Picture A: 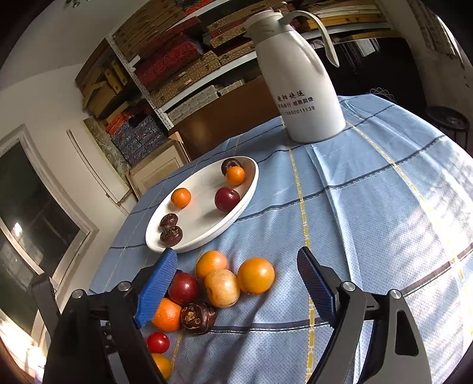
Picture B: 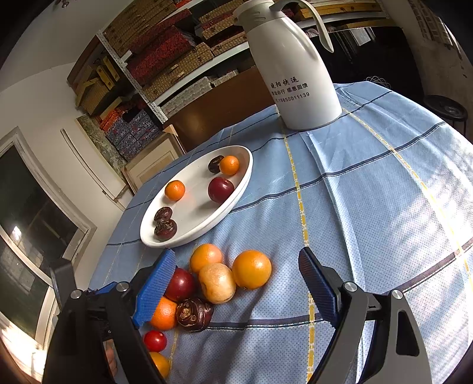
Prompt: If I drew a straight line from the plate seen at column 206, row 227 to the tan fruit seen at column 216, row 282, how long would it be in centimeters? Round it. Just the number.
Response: 9

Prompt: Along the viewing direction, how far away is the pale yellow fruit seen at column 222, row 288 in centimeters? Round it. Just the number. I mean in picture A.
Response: 16

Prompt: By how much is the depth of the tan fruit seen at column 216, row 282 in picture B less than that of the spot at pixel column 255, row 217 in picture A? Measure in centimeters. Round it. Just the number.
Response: 11

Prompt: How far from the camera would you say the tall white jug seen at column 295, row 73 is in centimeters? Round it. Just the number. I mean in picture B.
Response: 25

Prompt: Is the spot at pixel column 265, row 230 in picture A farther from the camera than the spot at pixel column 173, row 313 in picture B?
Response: yes

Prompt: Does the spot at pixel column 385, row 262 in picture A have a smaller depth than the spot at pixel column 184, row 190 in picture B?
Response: yes

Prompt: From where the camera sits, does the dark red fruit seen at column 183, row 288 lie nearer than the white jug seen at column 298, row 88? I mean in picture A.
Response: yes

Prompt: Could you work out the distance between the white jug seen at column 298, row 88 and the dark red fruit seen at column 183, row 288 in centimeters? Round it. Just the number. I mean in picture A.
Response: 36

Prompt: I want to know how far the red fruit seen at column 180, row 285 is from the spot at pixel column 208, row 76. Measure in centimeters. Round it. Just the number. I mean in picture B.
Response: 124

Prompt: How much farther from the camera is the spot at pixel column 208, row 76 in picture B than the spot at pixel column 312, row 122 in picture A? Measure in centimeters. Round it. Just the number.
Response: 69

